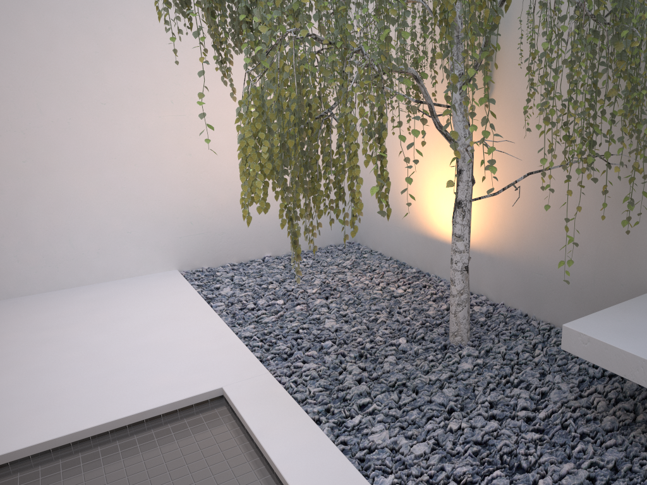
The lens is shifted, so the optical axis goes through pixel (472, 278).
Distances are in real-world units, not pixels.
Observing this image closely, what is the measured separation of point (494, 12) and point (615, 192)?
1192 millimetres

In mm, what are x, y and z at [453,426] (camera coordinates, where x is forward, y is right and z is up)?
(2107, -67, -588)

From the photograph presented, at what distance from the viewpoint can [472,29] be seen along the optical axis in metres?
1.50

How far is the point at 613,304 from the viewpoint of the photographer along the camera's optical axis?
2.69 m

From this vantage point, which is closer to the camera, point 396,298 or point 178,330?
point 178,330

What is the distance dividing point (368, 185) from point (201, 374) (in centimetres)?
241

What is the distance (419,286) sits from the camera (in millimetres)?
3739

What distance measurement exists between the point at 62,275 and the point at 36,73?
1.30 meters

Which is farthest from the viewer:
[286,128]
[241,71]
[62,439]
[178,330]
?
[241,71]

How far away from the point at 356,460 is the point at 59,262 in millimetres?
3028

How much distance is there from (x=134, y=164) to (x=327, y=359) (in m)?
2.31

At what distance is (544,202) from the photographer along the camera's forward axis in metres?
2.94

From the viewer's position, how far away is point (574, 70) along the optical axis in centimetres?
240

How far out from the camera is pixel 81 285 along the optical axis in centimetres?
371

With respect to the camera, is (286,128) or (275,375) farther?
(275,375)

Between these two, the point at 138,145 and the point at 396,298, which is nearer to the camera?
the point at 396,298

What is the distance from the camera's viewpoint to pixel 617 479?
6.00 ft

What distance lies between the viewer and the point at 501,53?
117 inches

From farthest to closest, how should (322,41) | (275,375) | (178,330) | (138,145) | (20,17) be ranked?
(138,145) > (20,17) > (178,330) > (275,375) > (322,41)

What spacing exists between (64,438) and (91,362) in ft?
2.25

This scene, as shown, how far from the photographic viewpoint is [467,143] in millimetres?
2530

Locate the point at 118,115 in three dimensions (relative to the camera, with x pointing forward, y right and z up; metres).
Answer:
(3.60, -2.42, 1.11)

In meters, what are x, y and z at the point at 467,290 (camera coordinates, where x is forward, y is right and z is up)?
(2.74, -0.03, -0.06)
